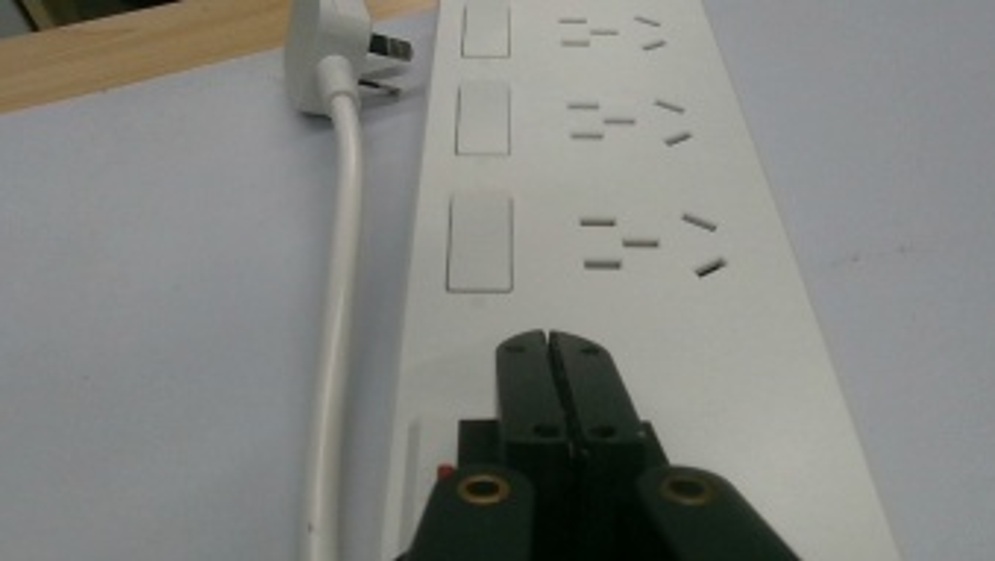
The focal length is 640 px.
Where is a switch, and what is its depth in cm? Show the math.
Pixel: (479, 254)
Edge pixels: (450, 242), (512, 242)
Size in pixels = 512 - 450 = 62 px
Physical size ~ 1.4 cm
Depth = focal length * physical size / size in pixels = 640 * 1.4 / 62 = 14.5 cm
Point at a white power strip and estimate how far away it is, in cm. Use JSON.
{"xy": [600, 230], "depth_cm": 14.4}
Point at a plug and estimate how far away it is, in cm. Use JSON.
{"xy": [344, 30], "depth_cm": 18.6}
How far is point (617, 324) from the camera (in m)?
0.13
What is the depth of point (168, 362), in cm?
15.3
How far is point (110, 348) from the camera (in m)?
0.15
